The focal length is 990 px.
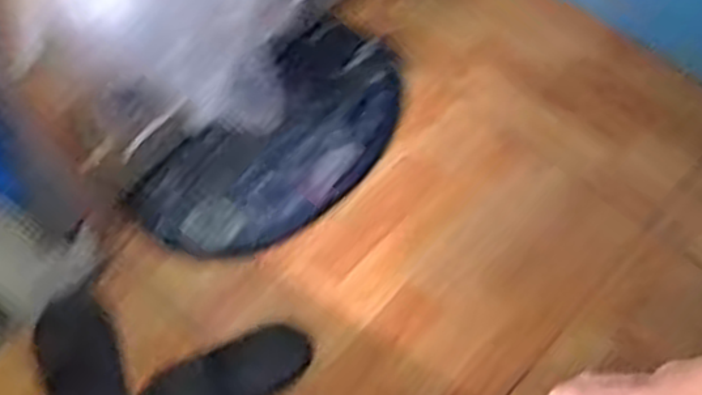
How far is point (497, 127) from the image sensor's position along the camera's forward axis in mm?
1785

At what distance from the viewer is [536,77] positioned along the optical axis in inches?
70.36

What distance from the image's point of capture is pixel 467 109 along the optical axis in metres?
1.793

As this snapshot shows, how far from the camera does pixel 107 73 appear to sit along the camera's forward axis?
1.245 m

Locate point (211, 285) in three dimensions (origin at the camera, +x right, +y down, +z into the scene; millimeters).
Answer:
(-218, 138, 1553)

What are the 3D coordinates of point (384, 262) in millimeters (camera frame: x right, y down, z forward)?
(55, 104, 1593)

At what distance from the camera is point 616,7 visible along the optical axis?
1718 mm

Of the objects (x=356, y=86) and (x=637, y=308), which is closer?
(x=637, y=308)

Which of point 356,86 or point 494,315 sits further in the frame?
point 356,86

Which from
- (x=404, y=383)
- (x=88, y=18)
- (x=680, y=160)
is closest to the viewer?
(x=88, y=18)

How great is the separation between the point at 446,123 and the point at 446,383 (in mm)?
500

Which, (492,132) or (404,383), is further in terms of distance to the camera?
(492,132)

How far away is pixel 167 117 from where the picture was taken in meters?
1.309

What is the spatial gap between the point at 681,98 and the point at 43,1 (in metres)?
1.114

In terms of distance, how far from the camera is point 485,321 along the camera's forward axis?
1.589 m

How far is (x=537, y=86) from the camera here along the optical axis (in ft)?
5.863

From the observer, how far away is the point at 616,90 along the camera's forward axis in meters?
1.764

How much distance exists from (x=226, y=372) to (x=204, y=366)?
0.035 m

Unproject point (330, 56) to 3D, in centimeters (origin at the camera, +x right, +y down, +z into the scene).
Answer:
(-3.8, -25.5, 179.4)

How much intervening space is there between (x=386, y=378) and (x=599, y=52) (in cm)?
73.4

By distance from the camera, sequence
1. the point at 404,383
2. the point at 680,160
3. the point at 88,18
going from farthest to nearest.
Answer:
the point at 680,160 → the point at 404,383 → the point at 88,18

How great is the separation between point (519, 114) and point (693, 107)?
1.008ft

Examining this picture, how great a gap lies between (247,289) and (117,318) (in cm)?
20.2
